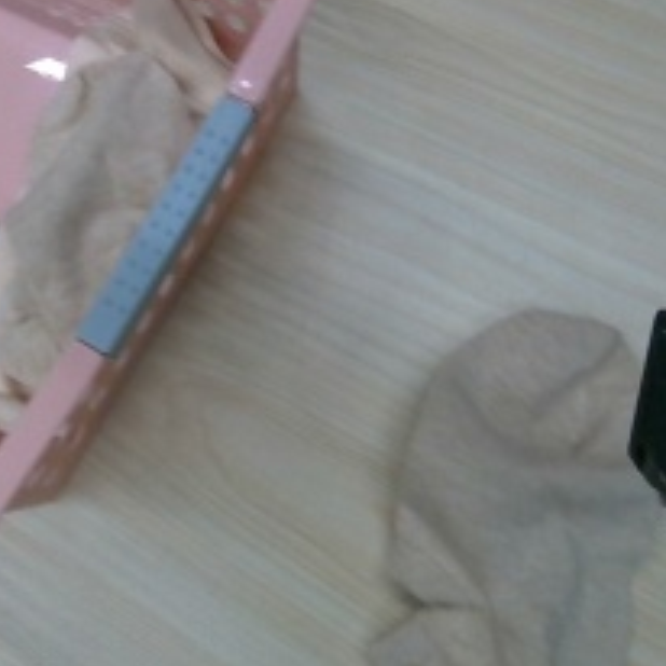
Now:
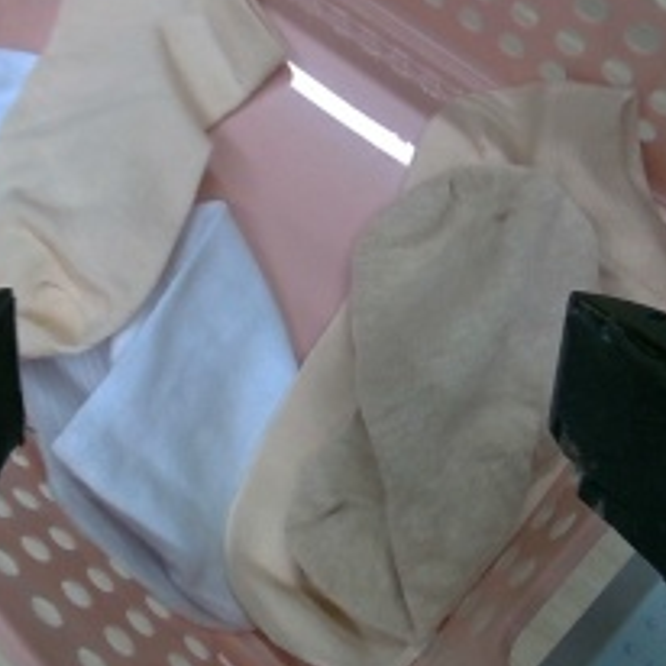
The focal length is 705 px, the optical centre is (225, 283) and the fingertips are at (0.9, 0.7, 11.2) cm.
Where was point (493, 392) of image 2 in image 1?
[106, 200]
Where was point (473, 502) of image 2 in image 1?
[103, 280]
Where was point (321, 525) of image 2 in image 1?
[12, 334]
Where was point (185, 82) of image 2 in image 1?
out of view
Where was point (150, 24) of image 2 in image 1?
out of view
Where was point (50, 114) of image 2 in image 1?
out of view
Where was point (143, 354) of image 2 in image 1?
out of view
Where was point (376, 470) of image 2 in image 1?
[47, 283]
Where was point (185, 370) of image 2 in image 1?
out of view
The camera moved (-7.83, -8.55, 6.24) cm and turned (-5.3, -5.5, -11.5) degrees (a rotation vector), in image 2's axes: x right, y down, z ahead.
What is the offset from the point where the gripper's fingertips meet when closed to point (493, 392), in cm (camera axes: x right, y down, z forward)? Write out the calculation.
Same point in image 1: (106, 200)
Lens distortion: small
Corrected for the turn = (106, 200) rotated by (5.3, 5.5, 11.5) degrees = (198, 119)
Disparity in x = 198 - 493 = -295 px
Pixels from centre = 198 - 225 = -27 px
Depth = (focal length · move right - pixels from centre · move ahead) / disparity = (705 · (-7.83) - (-27) · 6.24) / (-295) = (-5520.15 - (-168.48)) / (-295) = -5351.67 / (-295) = 18.1 cm
Right of the camera = (x - centre x) · depth / focal length = (493 - 225) · 18.1 / 705 = 6.9 cm
Down from the camera = (y - centre y) · depth / focal length = (392 - 283) · 18.1 / 705 = 2.8 cm
Offset = (right, down, depth) - fingertips = (6.9, 2.8, 18.1) - (0.9, 0.7, 11.2) = (6.0, 2.1, 6.9) cm
Between the fingers? no
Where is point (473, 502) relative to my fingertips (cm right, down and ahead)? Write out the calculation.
Same point in image 1: (103, 280)
Lens distortion: small
Corrected for the turn = (103, 280) rotated by (5.3, 5.5, 11.5) degrees = (180, 198)
Disparity in y = 198 - 502 = -304 px
Pixels from centre = 198 - 283 = -85 px
Depth = (focal length · move down - pixels from centre · move ahead) / disparity = (705 · (-8.55) - (-85) · 6.24) / (-304) = (-6027.75 - (-530.4)) / (-304) = -5497.35 / (-304) = 18.1 cm
Right of the camera = (x - centre x) · depth / focal length = (473 - 225) · 18.1 / 705 = 6.4 cm
Down from the camera = (y - centre y) · depth / focal length = (502 - 283) · 18.1 / 705 = 5.6 cm
Offset = (right, down, depth) - fingertips = (6.4, 5.6, 18.1) - (0.9, 0.7, 11.2) = (5.5, 4.9, 6.9) cm
Between the fingers? no
